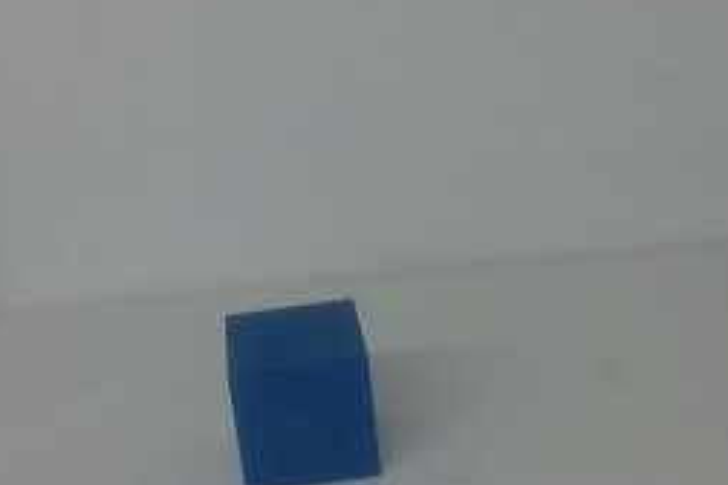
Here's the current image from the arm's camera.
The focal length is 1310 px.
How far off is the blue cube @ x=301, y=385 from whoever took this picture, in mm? around 468 mm
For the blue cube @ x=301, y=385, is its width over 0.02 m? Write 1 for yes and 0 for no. 1
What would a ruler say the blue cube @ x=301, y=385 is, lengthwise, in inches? around 2.8 in
